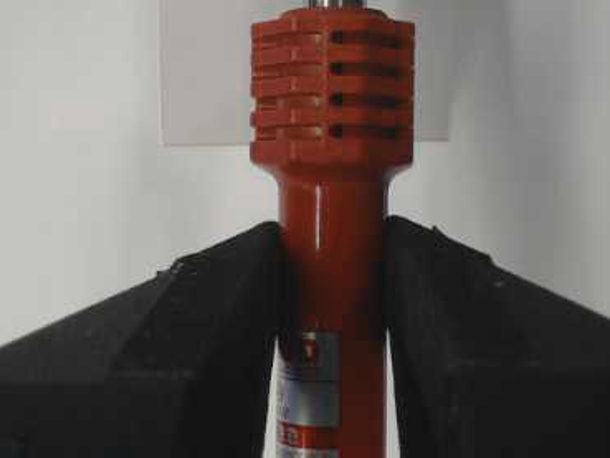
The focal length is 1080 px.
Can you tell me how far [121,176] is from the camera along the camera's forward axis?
0.742 feet

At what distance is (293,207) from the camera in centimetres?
15.5

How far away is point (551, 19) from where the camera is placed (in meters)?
0.23

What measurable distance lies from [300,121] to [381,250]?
22 millimetres

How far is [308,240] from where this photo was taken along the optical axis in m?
0.15

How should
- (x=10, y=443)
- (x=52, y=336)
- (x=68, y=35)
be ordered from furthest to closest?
(x=68, y=35), (x=52, y=336), (x=10, y=443)

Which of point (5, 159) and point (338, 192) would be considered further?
point (5, 159)

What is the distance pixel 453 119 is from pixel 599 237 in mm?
43

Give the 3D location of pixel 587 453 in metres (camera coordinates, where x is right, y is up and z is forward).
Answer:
(0.020, -0.016, 0.075)

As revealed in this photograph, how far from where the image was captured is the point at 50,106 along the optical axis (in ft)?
0.73

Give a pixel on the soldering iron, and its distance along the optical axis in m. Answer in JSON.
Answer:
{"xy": [329, 281], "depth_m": 0.154}

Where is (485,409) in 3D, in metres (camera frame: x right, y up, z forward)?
(0.013, -0.013, 0.079)

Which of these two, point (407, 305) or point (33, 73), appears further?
point (33, 73)

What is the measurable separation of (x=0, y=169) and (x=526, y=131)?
0.11m

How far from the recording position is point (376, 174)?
154 mm

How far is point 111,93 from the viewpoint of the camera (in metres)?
0.22

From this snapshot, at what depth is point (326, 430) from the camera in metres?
0.15

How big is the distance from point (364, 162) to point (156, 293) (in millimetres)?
47
